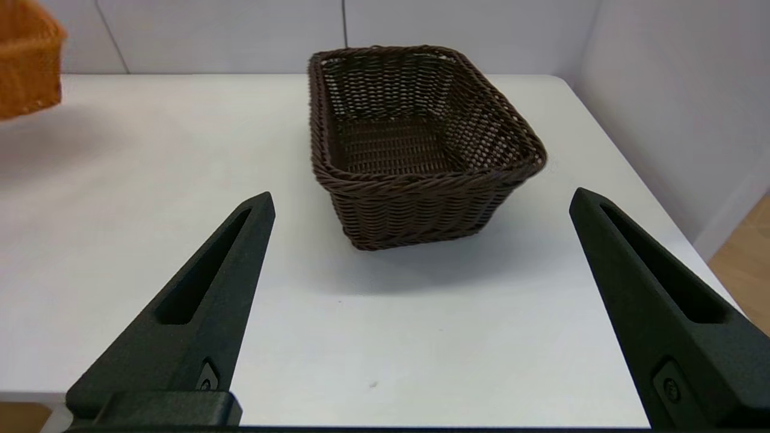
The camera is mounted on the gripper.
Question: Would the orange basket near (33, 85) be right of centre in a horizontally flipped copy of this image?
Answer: Yes

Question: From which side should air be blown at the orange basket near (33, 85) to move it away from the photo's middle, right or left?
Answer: Right

